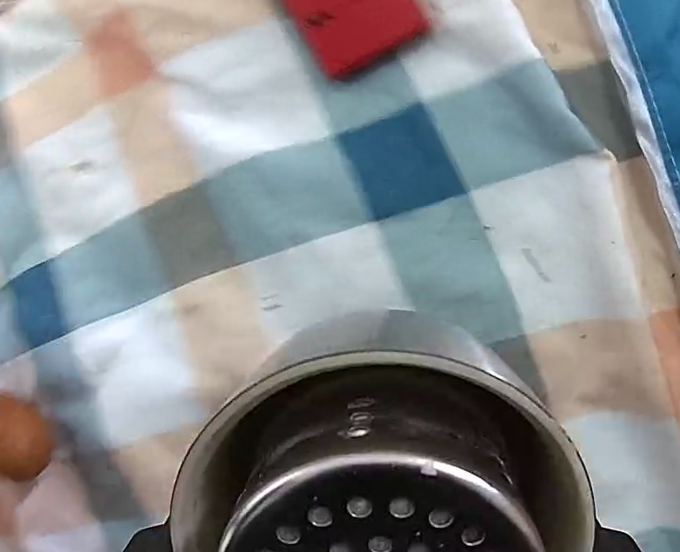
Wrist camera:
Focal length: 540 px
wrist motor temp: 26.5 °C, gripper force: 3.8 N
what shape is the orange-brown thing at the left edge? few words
rounded, like an egg
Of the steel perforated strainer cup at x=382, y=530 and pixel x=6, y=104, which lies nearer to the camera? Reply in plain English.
The steel perforated strainer cup at x=382, y=530 is closer to the camera.
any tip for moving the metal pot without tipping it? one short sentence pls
Hold it by the black parts on its sides and keep it level.
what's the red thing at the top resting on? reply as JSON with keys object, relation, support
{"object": "red thing", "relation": "on", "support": "checkered cloth"}
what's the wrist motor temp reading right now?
26.5 °C
